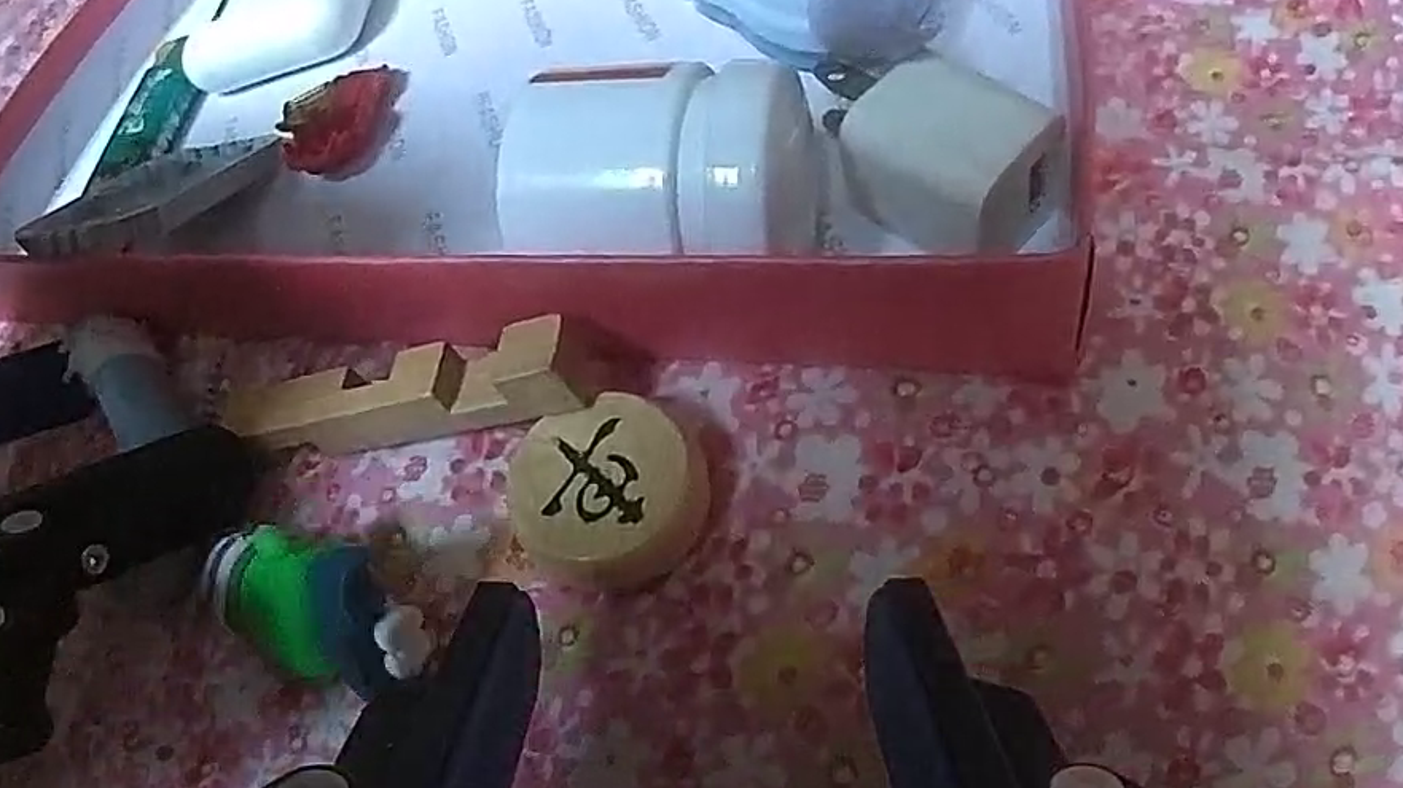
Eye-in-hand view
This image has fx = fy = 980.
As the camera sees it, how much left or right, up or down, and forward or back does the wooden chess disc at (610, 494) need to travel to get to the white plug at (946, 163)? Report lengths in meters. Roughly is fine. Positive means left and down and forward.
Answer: -0.05, -0.05, 0.00
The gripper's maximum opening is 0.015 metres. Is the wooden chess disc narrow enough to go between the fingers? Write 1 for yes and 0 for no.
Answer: 0
